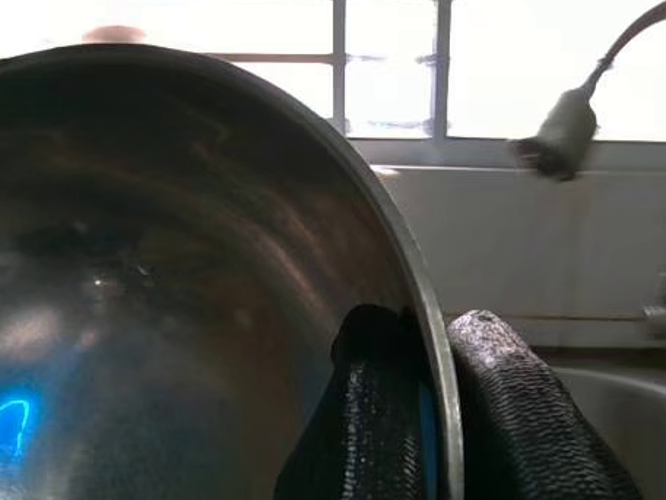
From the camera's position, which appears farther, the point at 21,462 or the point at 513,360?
the point at 21,462

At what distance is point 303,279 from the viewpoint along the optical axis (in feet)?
0.387

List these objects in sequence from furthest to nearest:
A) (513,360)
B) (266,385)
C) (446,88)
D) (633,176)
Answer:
(446,88)
(633,176)
(266,385)
(513,360)

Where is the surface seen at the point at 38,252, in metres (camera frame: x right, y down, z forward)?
(-0.065, 0.001, 0.136)

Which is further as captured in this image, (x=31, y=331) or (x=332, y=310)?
(x=31, y=331)

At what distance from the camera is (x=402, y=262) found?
78 millimetres

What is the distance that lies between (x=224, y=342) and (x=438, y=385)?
0.225ft

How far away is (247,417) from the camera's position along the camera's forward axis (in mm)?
122

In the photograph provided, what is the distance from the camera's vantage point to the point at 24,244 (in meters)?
0.136

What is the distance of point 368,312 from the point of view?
3.36 inches

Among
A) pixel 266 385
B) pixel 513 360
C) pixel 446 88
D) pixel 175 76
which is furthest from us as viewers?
pixel 446 88

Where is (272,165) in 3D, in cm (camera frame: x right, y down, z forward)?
(-1.1, -1.5, 10.7)

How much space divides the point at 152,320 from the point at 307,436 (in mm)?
78

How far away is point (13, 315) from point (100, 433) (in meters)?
0.033

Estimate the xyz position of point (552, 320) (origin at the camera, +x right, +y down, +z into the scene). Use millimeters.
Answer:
(231, 74, 598)

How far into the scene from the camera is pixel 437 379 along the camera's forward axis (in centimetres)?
7.1

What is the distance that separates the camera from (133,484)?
4.92 inches

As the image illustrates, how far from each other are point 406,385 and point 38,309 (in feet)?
0.330

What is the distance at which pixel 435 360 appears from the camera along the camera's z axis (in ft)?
0.235

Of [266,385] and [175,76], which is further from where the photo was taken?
[266,385]

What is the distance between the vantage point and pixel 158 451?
12.6 centimetres

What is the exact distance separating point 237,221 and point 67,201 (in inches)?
1.54

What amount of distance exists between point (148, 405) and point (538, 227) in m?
0.523
